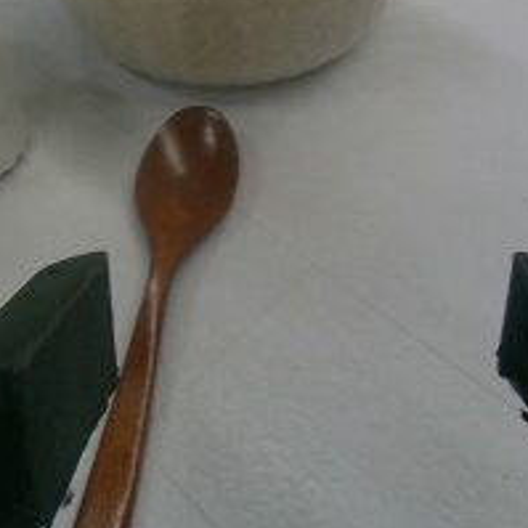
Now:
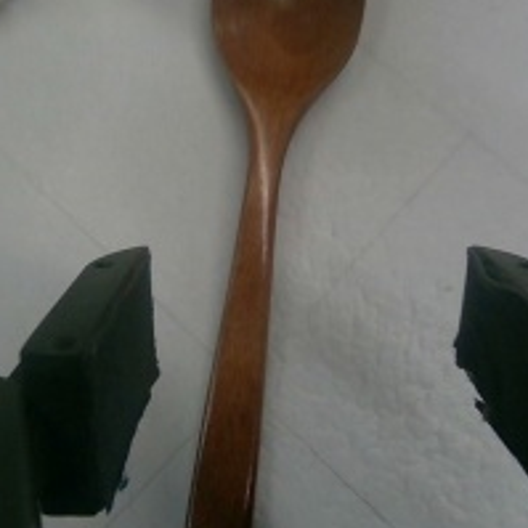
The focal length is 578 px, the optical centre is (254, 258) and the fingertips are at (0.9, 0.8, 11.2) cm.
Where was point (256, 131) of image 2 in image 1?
[155, 254]
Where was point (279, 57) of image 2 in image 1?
[180, 214]
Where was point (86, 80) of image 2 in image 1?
[43, 230]
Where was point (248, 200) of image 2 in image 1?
[145, 298]
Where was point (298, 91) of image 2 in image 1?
[189, 231]
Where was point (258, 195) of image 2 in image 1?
[151, 292]
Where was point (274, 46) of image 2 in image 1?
[177, 209]
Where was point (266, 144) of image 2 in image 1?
[161, 261]
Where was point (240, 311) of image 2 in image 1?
[132, 374]
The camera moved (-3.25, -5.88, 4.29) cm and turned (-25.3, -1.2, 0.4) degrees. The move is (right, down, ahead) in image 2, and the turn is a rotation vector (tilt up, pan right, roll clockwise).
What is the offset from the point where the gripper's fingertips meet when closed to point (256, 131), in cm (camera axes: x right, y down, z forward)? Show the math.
Same point in image 1: (155, 254)
Lens distortion: small
Without the rotation = (155, 254) rotated by (25.3, 1.2, -0.4) degrees = (157, -19)
Parallax in y = -19 - 131 = -150 px
Pixels from centre = -19 - 258 = -277 px
Depth = (focal length * move down - pixels from centre * move ahead) / parallax = (578 * (-5.88) - (-277) * 4.29) / (-150) = (-3398.64 - (-1188.33)) / (-150) = -2210.31 / (-150) = 14.7 cm
Right of the camera = (x - centre x) * depth / focal length = (256 - 254) * 14.7 / 578 = 0.1 cm
Down from the camera = (y - centre y) * depth / focal length = (131 - 258) * 14.7 / 578 = -3.2 cm
From the fingertips = (right, down, depth) - fingertips = (0.1, -3.2, 14.7) - (0.9, 0.8, 11.2) = (-0.8, -4.0, 3.5) cm
Would the fingertips close on that exact spot? no
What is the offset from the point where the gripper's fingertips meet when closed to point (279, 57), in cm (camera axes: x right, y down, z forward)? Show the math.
Same point in image 1: (180, 214)
Lens distortion: small
Without the rotation = (180, 214) rotated by (25.3, 1.2, -0.4) degrees = (181, -70)
Parallax in y = -70 - 57 = -127 px
Pixels from centre = -70 - 258 = -328 px
Depth = (focal length * move down - pixels from centre * move ahead) / parallax = (578 * (-5.88) - (-328) * 4.29) / (-127) = (-3398.64 - (-1407.12)) / (-127) = -1991.52 / (-127) = 15.7 cm
Right of the camera = (x - centre x) * depth / focal length = (279 - 254) * 15.7 / 578 = 0.7 cm
Down from the camera = (y - centre y) * depth / focal length = (57 - 258) * 15.7 / 578 = -5.5 cm
From the fingertips = (right, down, depth) - fingertips = (0.7, -5.5, 15.7) - (0.9, 0.8, 11.2) = (-0.2, -6.3, 4.5) cm
Would the fingertips close on that exact spot? no
